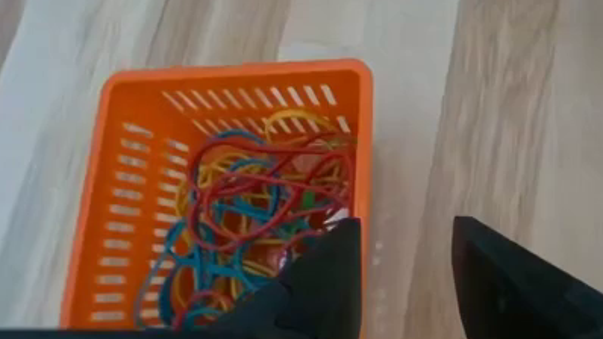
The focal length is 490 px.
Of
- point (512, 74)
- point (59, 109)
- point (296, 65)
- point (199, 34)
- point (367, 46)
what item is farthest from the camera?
point (59, 109)

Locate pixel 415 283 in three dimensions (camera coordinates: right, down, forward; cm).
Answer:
(4.9, 4.9, 20.8)

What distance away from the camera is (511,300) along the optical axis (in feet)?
0.234

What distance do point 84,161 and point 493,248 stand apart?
248mm

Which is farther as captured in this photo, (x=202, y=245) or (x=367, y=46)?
(x=367, y=46)

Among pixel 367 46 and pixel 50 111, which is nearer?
pixel 367 46

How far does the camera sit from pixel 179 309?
22.6cm

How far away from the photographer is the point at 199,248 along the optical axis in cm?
22.0

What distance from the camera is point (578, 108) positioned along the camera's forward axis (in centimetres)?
19.9

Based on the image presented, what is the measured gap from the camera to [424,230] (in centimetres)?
21.1

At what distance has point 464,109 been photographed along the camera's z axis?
0.216m

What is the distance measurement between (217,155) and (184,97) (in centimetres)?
3.5

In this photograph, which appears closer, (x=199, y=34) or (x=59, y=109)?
(x=199, y=34)

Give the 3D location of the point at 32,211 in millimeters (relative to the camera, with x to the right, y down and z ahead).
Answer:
(-143, 22, 285)

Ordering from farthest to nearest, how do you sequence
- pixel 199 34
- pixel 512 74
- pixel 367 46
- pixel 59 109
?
pixel 59 109 → pixel 199 34 → pixel 367 46 → pixel 512 74

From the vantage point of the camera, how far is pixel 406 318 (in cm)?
20.6

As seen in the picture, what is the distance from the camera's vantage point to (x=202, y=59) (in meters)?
0.270

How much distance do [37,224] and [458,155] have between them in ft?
0.735

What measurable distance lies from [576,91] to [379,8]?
0.102 metres

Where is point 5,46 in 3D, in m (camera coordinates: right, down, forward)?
(-0.179, -0.076, 0.321)

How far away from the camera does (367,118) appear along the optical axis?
171mm

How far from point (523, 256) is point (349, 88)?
11.7cm

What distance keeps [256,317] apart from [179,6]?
9.94 inches
